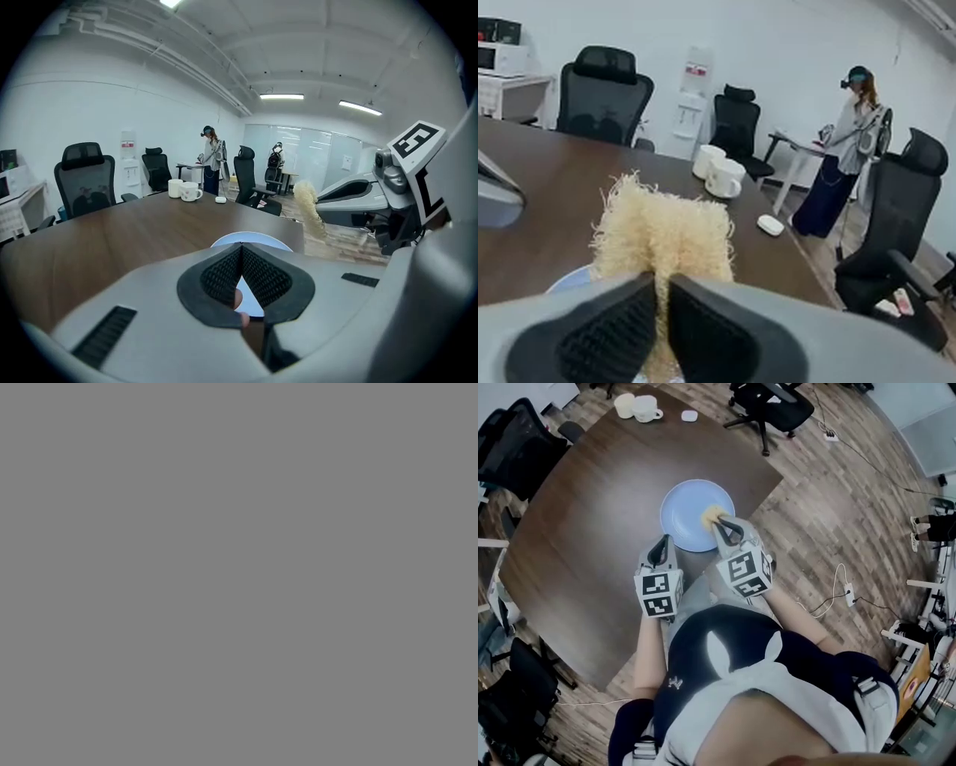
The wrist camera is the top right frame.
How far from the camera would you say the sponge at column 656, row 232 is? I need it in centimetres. Roughly 11.4 cm from the viewpoint.
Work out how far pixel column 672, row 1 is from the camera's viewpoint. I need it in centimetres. The camera is 209.3 cm from pixel column 672, row 1.
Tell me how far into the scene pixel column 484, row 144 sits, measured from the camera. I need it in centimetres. Around 47.5 cm.
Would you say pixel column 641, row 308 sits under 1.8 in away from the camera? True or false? False.
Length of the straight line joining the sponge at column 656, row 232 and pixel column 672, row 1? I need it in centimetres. approx 289.9 cm
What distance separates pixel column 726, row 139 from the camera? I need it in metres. Somewhere near 2.486 m.
